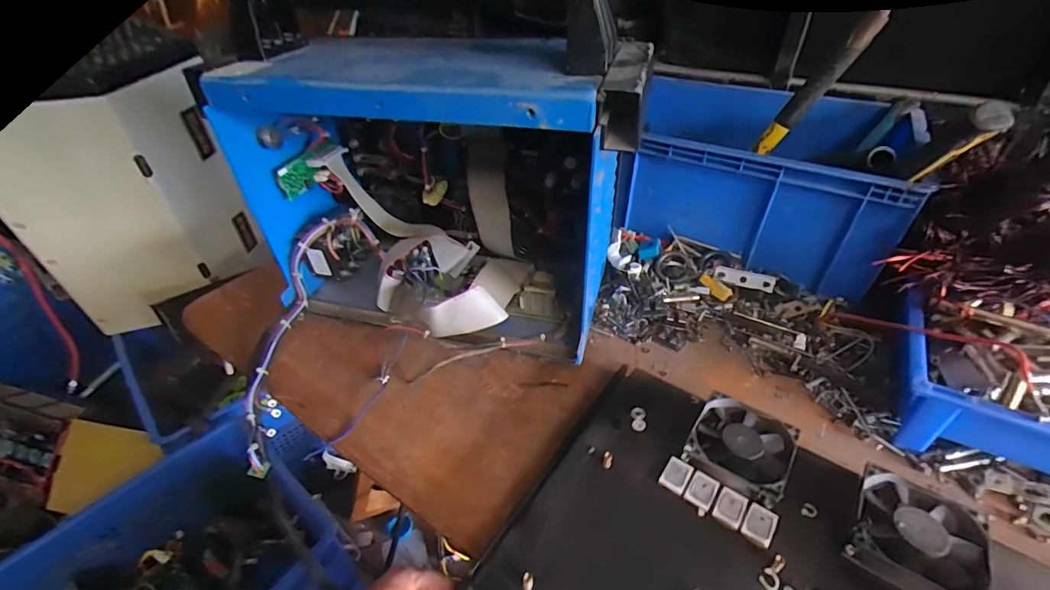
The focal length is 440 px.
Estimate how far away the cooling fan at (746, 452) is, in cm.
40.3
